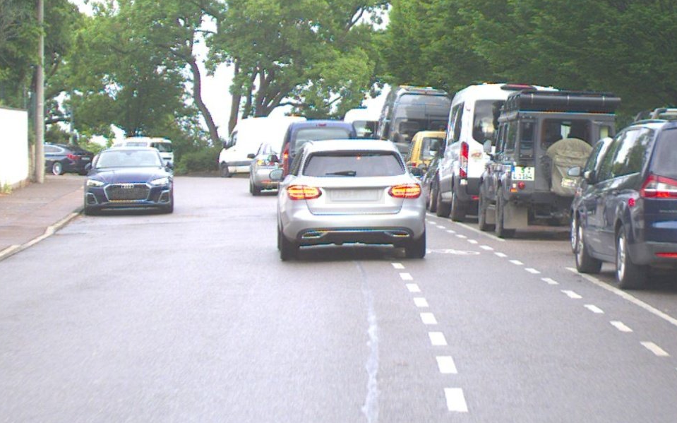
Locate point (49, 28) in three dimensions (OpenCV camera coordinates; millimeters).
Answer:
(-9014, -5660, 75458)

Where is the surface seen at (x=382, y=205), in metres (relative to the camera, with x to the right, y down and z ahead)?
(0.51, -0.07, 28.27)

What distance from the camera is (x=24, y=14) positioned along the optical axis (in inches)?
3028

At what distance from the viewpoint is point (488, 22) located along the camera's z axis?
46.8m

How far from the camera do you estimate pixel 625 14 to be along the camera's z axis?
36.8 metres

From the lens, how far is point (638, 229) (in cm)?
2410

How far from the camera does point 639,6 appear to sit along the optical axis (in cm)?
3774

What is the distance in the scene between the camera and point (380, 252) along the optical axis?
29.9 m

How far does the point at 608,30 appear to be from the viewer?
123 feet

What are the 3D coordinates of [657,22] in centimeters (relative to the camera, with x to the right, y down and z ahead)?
(488, -288, 3689)

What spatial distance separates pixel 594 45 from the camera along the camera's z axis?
3748cm

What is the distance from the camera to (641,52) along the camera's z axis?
37.1 metres
